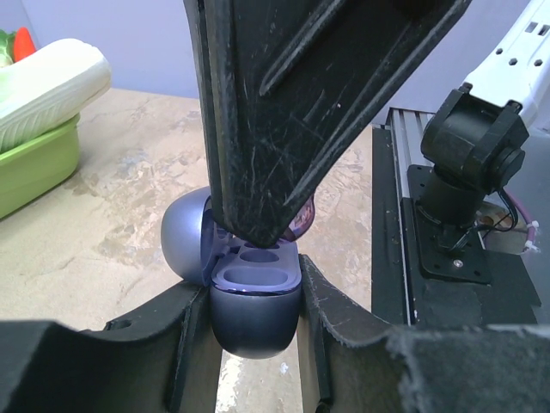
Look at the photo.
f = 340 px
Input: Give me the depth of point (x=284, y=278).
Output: 97 mm.
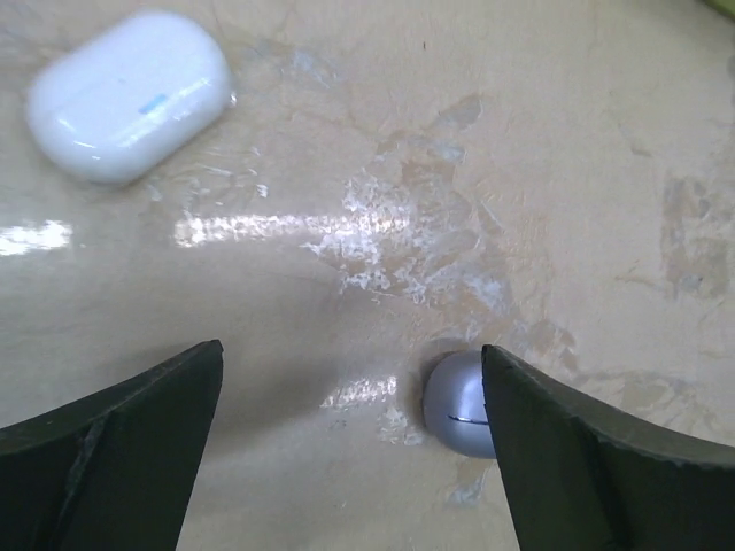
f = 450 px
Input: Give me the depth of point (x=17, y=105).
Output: 148 mm.
